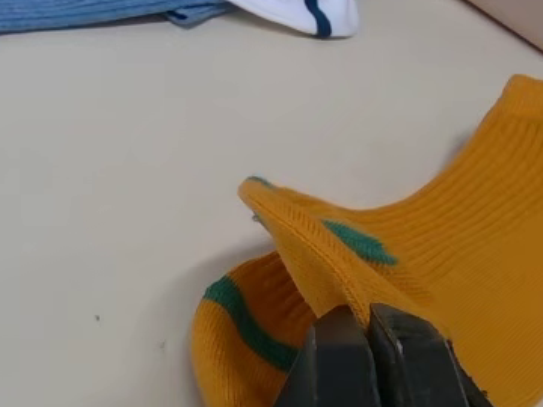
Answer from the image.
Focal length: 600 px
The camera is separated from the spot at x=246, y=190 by 12.9cm.
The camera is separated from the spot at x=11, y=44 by 21.7cm.
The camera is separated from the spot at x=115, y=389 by 13.3cm.
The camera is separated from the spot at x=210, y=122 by 21.7cm.
